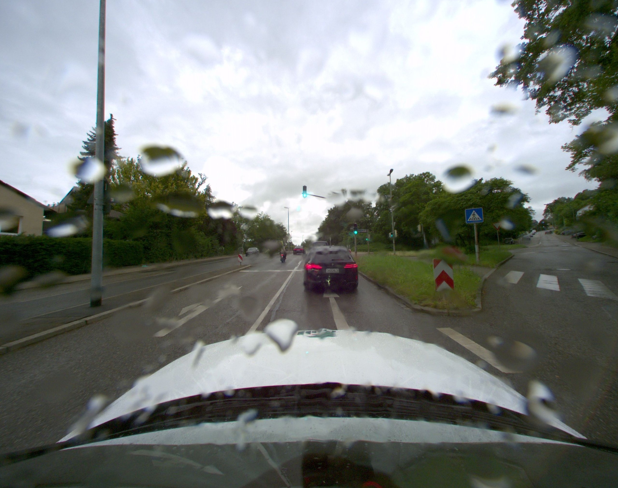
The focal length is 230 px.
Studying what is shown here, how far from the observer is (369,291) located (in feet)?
24.2

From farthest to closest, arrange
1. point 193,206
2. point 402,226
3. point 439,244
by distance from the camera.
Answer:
point 439,244 → point 402,226 → point 193,206

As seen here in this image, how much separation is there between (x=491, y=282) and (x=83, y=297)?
45.6 feet

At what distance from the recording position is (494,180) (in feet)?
50.6

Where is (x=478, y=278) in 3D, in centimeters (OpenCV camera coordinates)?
(583, 118, 793)

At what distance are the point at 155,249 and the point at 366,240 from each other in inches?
1430

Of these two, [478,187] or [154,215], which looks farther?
[154,215]

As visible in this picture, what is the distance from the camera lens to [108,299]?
22.1 feet

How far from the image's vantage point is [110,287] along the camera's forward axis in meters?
10.2

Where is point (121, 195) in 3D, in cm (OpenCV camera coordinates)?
(-1788, -458, 2282)

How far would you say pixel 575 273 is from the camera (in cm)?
927

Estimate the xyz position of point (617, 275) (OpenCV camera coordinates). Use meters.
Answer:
(11.76, 1.17, 8.69)

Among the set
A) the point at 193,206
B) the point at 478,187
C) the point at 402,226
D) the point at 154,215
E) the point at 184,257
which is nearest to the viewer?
the point at 478,187

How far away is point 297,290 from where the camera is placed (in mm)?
7238

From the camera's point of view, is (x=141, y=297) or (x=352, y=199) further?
(x=352, y=199)

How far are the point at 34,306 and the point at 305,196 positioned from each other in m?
14.0

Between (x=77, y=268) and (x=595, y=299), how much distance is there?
75.6ft

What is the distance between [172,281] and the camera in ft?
37.1

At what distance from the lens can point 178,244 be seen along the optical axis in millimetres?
26387

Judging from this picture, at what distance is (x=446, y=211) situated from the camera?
1559 cm

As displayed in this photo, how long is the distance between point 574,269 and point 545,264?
221 centimetres

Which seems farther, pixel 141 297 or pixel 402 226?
pixel 402 226

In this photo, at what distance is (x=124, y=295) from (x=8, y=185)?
20.2 metres
